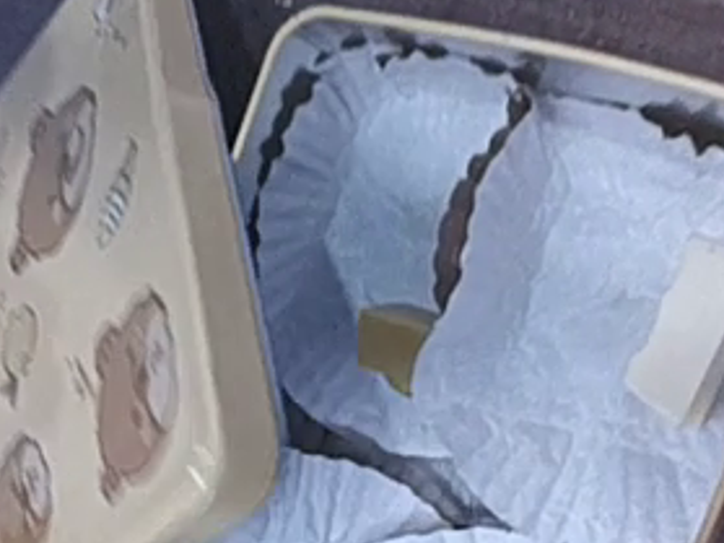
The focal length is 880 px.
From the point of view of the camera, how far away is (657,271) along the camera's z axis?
0.18 metres

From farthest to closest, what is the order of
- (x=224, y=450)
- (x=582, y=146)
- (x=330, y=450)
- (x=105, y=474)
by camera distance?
(x=330, y=450) → (x=582, y=146) → (x=105, y=474) → (x=224, y=450)

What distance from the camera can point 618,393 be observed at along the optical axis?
0.592ft

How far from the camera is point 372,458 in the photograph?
20.1cm

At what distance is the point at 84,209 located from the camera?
197mm

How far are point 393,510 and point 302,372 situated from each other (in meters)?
0.04

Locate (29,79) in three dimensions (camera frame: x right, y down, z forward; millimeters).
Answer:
(-98, -58, 245)

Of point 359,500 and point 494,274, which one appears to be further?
point 359,500

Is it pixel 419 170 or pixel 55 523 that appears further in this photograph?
pixel 419 170

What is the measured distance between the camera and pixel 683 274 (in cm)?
16.3

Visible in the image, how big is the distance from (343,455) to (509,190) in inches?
2.87

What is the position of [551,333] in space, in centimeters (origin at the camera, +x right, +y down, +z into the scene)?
(4.1, 1.3, 18.9)

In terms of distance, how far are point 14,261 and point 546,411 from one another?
143 millimetres

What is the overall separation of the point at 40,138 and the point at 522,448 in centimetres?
15.0

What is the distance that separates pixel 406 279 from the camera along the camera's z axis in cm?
20.0

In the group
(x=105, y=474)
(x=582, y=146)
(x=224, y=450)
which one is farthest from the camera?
(x=582, y=146)

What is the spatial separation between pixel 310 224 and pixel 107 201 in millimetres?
47

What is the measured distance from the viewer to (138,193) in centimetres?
17.7

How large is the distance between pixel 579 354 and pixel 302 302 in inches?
2.61

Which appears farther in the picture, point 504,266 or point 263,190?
point 263,190

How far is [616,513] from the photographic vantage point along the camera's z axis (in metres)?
0.17

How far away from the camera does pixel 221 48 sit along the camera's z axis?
25.7 cm

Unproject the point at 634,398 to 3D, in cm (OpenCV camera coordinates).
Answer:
(5.8, 2.6, 17.9)
